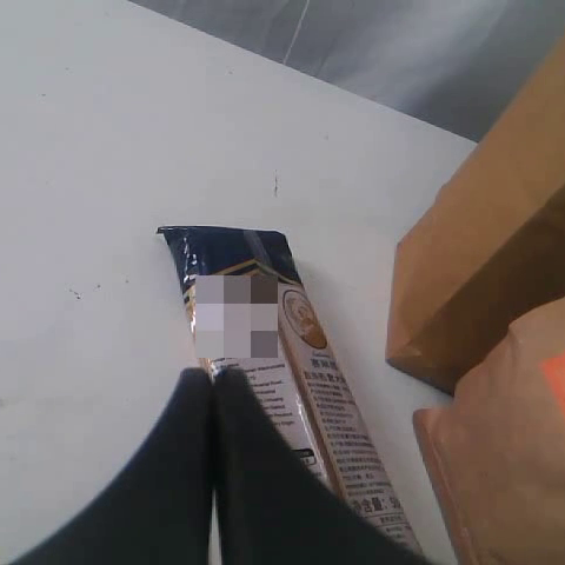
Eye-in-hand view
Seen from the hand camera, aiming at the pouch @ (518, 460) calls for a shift down.
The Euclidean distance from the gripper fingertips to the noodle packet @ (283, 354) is 0.215 m.
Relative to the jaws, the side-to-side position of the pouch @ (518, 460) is 0.152 m to the right.
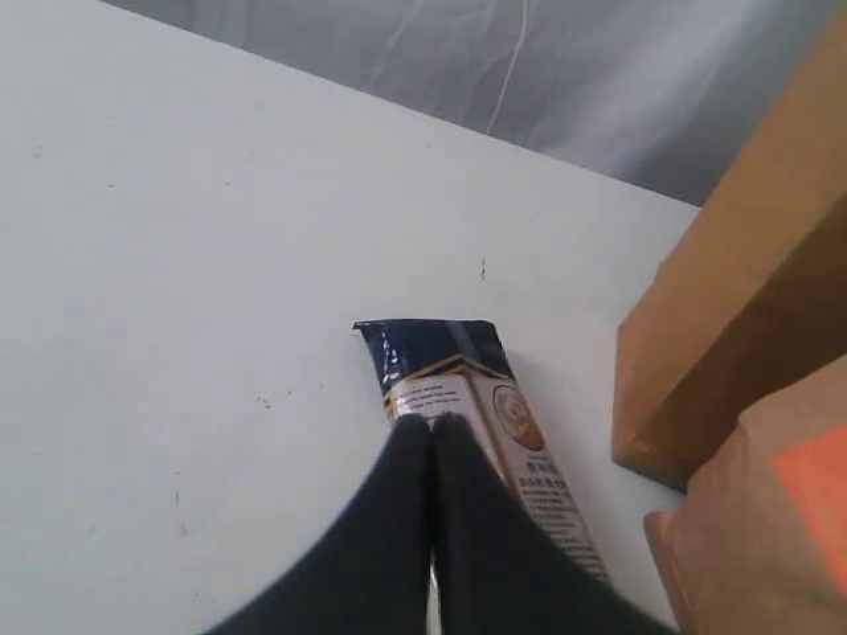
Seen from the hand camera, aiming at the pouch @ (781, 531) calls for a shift down.
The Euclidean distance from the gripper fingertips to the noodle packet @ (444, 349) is 0.265 m.
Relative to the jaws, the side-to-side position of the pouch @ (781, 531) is 0.154 m to the right.
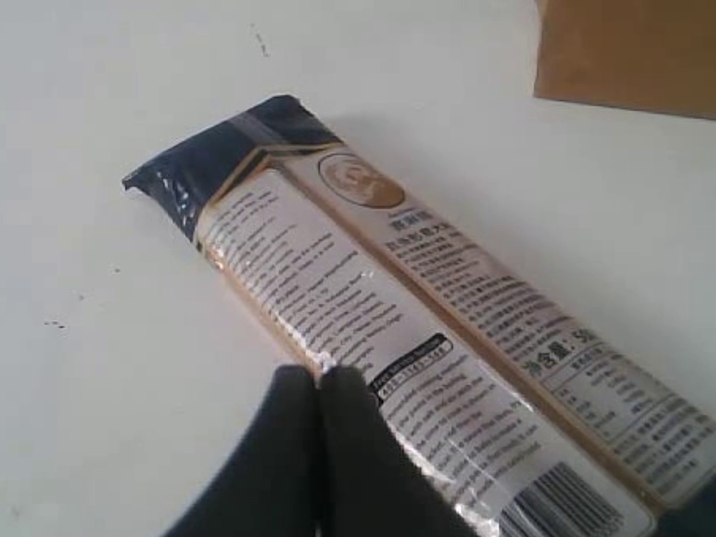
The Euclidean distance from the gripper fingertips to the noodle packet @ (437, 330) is 0.156 m.
